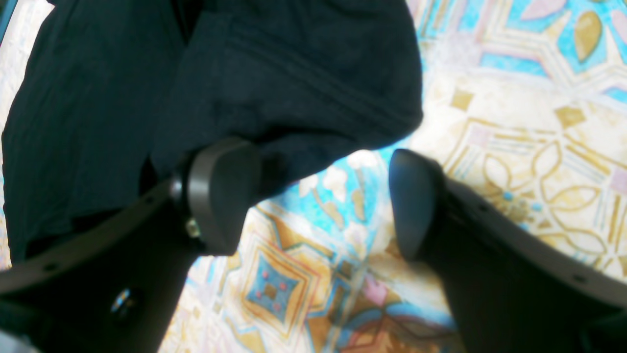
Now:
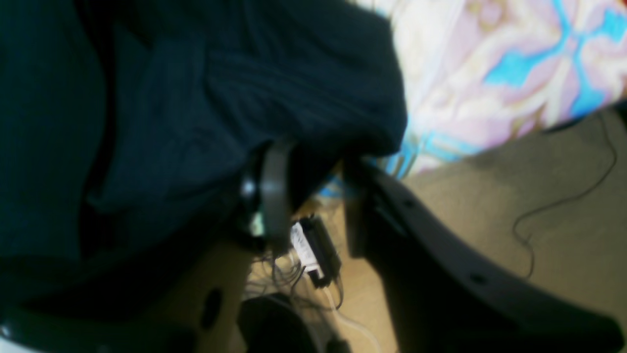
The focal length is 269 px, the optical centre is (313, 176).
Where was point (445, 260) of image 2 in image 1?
on the gripper
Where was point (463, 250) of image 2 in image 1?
on the gripper
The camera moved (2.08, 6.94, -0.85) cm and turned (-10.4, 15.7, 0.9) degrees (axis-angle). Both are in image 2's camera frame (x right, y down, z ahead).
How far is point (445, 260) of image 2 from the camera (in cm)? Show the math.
Same point in image 1: it moves with the camera, so can't triangulate
Estimated depth ≈ 5.9 cm
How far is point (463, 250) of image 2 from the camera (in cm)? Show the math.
Same point in image 1: it moves with the camera, so can't triangulate
Estimated depth ≈ 6.3 cm
